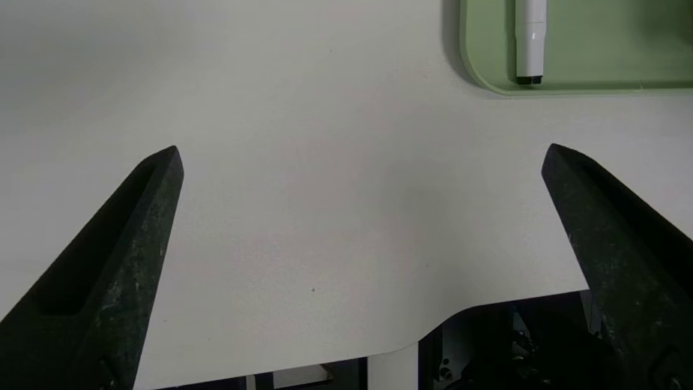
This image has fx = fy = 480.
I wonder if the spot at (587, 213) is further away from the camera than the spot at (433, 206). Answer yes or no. No.
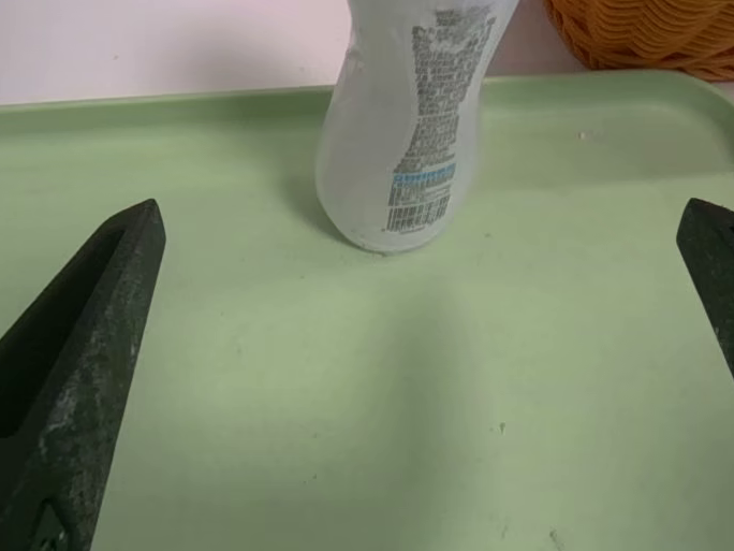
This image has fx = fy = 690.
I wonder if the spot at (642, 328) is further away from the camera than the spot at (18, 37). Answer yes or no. No.
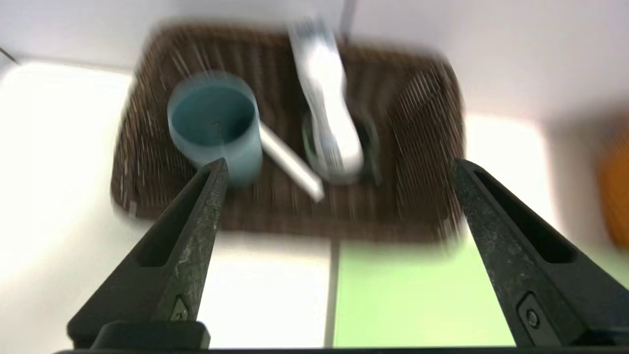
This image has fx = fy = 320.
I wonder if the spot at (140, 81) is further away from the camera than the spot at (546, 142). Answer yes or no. No.
